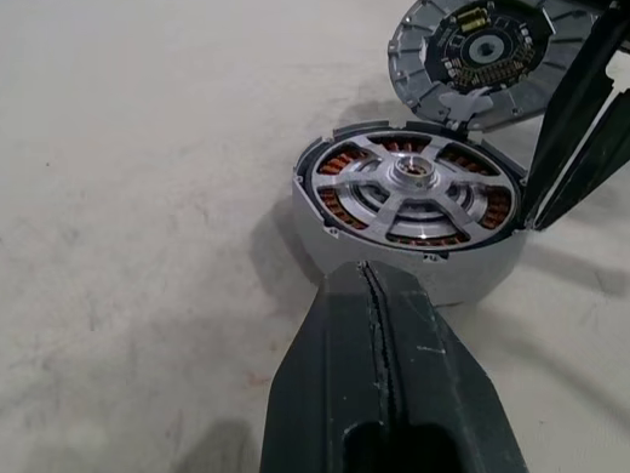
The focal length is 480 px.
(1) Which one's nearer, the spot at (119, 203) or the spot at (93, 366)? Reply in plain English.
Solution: In this photo, of the spot at (119, 203) and the spot at (93, 366), the one closer to the camera is the spot at (93, 366).
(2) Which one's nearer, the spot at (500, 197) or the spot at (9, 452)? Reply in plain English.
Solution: In this photo, of the spot at (500, 197) and the spot at (9, 452), the one closer to the camera is the spot at (9, 452).
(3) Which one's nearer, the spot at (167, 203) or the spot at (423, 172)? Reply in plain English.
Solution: In this photo, of the spot at (167, 203) and the spot at (423, 172), the one closer to the camera is the spot at (423, 172).
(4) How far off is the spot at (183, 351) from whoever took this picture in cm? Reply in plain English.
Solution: In camera coordinates, the spot at (183, 351) has a depth of 17.5 cm.
